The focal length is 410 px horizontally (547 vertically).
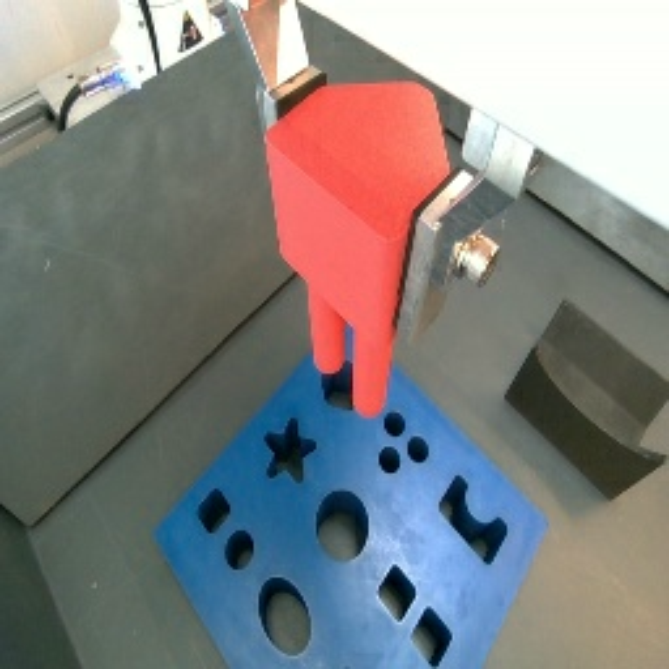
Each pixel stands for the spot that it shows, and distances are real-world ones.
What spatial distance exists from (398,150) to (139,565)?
0.359 m

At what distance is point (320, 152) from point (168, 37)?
0.683 meters

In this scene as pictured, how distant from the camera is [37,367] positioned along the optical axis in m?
0.341

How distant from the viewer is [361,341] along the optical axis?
157mm

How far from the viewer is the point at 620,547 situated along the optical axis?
14.50 inches

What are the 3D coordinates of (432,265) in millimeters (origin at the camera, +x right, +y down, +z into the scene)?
(29, -15, 112)

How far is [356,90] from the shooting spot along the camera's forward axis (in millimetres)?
141

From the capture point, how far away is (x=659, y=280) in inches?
19.28

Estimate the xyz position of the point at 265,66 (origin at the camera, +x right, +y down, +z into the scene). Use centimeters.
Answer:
(-1.9, -6.4, 12.9)

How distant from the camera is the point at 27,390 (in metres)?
0.340

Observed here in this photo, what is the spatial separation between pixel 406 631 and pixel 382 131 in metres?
0.271

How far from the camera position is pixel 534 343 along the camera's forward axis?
1.516ft

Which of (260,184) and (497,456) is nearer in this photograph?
(497,456)

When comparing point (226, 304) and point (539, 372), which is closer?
point (539, 372)

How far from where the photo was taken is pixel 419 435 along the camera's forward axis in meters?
0.362

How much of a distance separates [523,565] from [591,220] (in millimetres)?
370

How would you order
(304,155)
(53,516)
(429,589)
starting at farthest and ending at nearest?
(53,516)
(429,589)
(304,155)

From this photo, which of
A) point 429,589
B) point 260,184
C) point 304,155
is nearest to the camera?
point 304,155

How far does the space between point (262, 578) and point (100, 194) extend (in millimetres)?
271

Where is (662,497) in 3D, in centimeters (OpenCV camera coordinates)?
(32.1, 11.5, 38.7)

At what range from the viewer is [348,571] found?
0.314m

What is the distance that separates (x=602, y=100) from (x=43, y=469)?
17.29 inches

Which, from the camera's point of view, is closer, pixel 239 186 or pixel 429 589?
pixel 429 589
